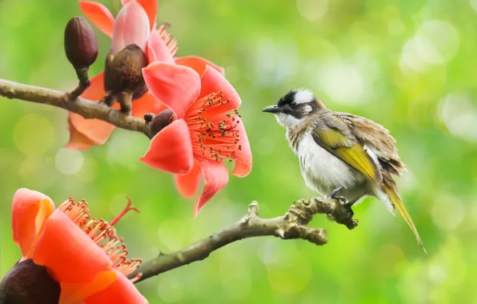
will need to grip the tree branch near (256,230), how wide is it
Tell me briefly. Answer: In reality, the tree branch near (256,230) is 0.9 inches wide.
will need to grip the red silk cotton flower near (197,130), how wide is it
Answer in a sentence. Answer: In reality, the red silk cotton flower near (197,130) is 3.5 inches wide.
Which is closest to the camera between the red silk cotton flower near (197,130) and the tree branch near (256,230)? Answer in a sentence. Answer: Of the red silk cotton flower near (197,130) and the tree branch near (256,230), the lower depth value goes to the tree branch.
If you stretched a string from the red silk cotton flower near (197,130) straight to the tree branch near (256,230), how long would it be? Answer in a sentence. Answer: The estimated distance from the tree branch near (256,230) to the red silk cotton flower near (197,130) is 7.7 inches.
